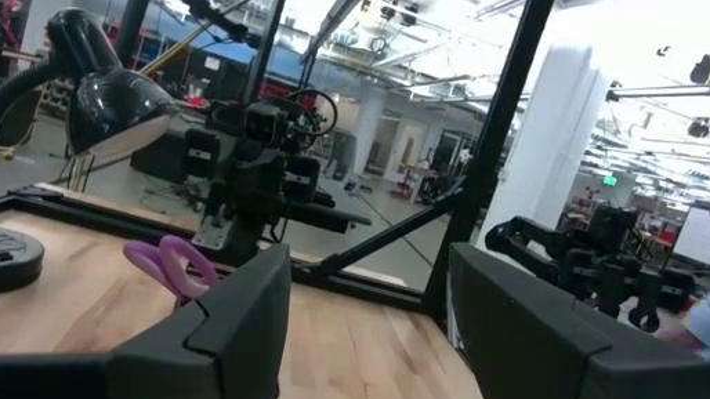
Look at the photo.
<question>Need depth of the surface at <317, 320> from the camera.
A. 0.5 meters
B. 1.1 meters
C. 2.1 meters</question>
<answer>A. 0.5 meters</answer>
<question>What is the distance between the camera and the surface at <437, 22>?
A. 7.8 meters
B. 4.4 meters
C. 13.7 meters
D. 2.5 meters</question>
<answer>B. 4.4 meters</answer>
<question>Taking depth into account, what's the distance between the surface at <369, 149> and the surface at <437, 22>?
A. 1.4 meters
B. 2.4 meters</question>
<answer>A. 1.4 meters</answer>
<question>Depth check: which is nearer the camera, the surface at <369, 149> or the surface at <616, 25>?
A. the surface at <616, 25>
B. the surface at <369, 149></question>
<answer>A. the surface at <616, 25></answer>
